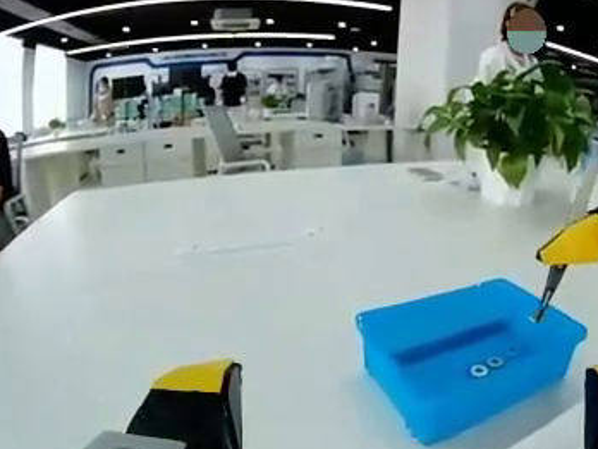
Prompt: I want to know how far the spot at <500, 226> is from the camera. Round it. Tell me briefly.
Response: About 24 inches.

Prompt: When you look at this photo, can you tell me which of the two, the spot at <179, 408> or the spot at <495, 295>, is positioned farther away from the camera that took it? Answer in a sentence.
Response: The more distant is the spot at <495, 295>.

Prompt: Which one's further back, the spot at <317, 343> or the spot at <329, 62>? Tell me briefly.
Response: The spot at <329, 62>.

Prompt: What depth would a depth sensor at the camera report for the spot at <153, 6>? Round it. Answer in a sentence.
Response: I'd say 174 inches.

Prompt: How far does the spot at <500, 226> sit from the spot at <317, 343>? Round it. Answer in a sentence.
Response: My estimate is 18 inches.

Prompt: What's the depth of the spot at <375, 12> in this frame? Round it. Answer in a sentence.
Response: I'd say 182 inches.

